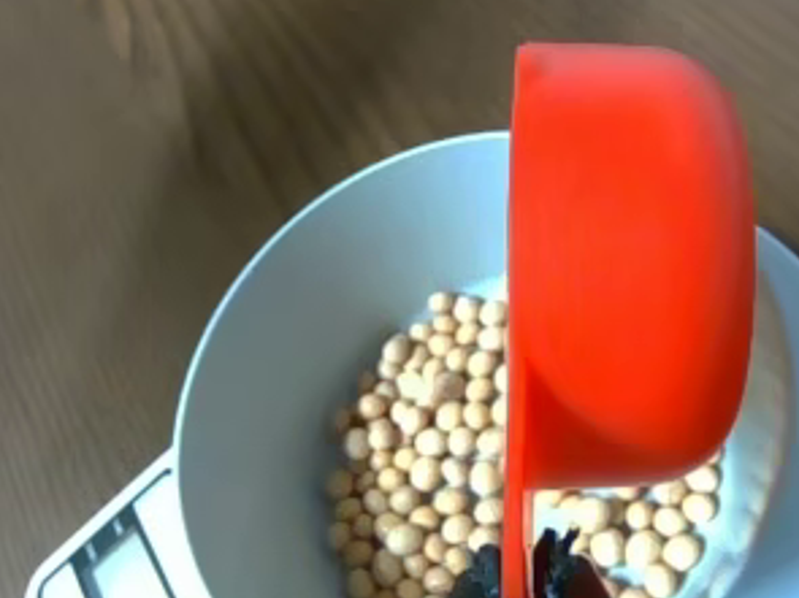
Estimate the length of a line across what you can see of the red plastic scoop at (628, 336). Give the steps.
True size ≈ 2.7 cm
Endpoints: (509, 334), (748, 339)
Size in the image = √((748 - 509)² + (339 - 334)²) = 239 px
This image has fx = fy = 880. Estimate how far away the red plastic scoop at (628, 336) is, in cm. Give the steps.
Distance = focal length · true size / size in the image = 880 · 2.7 / 239 = 9.9 cm
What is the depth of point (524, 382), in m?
0.10
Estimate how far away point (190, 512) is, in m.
0.17
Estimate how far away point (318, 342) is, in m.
0.20
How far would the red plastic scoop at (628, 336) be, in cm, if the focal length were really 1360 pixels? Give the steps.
Distance = focal length · true size / size in the image = 1360 · 2.7 / 239 = 15.4 cm
